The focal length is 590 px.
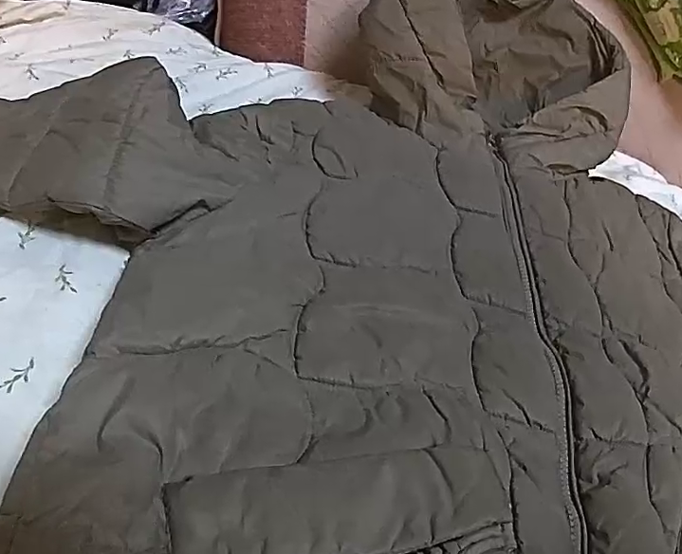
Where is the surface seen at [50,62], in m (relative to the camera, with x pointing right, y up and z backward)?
(-0.272, 0.233, -0.517)

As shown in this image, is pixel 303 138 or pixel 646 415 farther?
pixel 303 138

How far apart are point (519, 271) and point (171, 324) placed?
239mm

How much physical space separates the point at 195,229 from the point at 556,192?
318 millimetres

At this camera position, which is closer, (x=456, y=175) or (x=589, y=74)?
(x=456, y=175)

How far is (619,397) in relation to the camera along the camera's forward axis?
0.320m

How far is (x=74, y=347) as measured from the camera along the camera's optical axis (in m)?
0.278

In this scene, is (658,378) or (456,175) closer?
(658,378)

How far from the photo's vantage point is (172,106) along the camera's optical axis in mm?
381

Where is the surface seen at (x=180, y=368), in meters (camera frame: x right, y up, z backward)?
(-0.071, -0.040, -0.251)

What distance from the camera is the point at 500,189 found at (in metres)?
0.466

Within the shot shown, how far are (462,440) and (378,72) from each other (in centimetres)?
35.9

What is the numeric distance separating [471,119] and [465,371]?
0.966 feet

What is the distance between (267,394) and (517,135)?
38.8 centimetres

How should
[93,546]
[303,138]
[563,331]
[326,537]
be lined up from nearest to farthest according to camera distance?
1. [93,546]
2. [326,537]
3. [563,331]
4. [303,138]

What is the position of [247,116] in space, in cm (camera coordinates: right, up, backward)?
(-7.1, 13.5, -47.3)

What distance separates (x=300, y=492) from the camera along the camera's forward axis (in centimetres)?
21.8

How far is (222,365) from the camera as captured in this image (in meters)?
0.259

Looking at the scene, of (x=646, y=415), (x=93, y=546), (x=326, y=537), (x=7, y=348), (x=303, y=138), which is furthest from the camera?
(x=303, y=138)

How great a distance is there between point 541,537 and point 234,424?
0.142 m

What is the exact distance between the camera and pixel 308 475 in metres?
0.224

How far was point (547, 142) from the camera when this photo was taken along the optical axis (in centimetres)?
52.1

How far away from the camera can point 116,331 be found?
0.853ft
